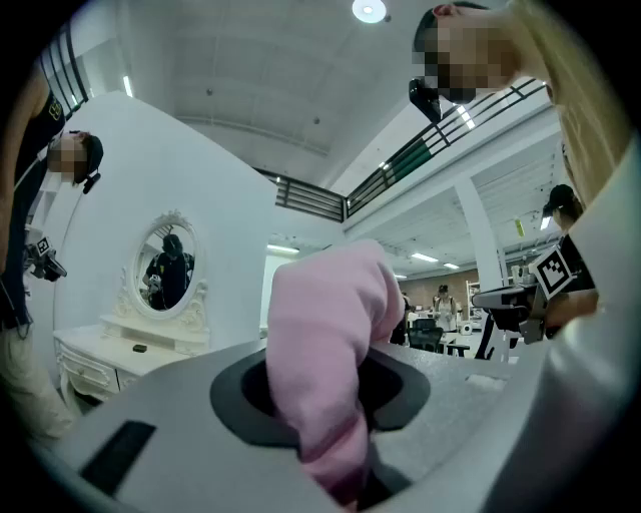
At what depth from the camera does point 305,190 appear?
342.5 centimetres

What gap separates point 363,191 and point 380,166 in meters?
0.683

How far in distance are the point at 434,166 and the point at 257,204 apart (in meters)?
2.203

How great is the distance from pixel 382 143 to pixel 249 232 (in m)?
4.918

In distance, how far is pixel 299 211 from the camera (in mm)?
3081

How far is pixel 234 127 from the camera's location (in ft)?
12.171

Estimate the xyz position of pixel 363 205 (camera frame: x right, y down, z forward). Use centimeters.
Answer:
(97.8, -118.4, 326.8)

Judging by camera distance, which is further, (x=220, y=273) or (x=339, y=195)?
(x=339, y=195)

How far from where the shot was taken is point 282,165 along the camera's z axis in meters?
5.545

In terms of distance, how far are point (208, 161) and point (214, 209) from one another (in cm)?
50.4

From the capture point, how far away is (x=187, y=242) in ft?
2.718

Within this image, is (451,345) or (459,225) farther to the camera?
(459,225)

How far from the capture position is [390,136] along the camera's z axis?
137.98 inches

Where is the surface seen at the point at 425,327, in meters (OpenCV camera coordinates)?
(1.551, 1.022, 1.862)

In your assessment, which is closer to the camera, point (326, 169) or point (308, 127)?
point (308, 127)

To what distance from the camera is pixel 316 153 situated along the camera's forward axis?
5003mm

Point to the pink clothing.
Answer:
[326,332]

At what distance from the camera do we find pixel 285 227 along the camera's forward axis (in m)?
3.086
